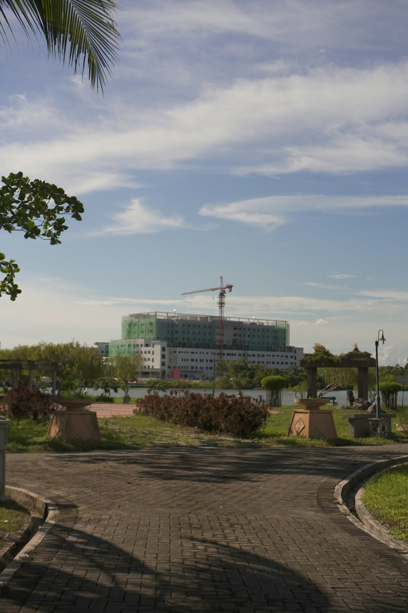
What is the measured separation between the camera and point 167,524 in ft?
21.0

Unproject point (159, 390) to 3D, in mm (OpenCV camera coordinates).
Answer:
(-2510, 4688, 34062)

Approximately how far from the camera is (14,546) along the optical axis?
562 cm

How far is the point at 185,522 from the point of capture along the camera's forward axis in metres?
6.48

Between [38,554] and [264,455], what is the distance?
7910mm

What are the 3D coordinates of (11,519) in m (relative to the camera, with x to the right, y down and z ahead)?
(-2.08, 2.30, 6.56)

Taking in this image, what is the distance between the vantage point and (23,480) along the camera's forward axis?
354 inches

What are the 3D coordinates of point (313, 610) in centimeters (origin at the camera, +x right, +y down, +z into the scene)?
(73, 201, 401)

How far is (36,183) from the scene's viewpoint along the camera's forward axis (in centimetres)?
938

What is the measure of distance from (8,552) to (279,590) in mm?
2503

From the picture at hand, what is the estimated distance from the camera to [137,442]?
47.4ft

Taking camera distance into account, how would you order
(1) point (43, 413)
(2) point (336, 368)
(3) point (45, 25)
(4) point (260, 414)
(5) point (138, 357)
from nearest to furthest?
(3) point (45, 25) < (4) point (260, 414) < (1) point (43, 413) < (2) point (336, 368) < (5) point (138, 357)

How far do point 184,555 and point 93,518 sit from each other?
5.51 feet

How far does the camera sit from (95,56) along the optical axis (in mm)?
7562

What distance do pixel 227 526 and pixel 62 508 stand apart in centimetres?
198

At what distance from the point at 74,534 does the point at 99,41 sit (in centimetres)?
569

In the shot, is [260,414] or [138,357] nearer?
[260,414]

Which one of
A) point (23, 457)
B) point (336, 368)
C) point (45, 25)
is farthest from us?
point (336, 368)

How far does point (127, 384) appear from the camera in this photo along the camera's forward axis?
4784 centimetres

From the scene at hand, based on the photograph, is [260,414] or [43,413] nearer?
[260,414]

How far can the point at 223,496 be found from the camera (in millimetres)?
8078

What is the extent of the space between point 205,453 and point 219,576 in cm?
799

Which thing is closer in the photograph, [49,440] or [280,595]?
[280,595]
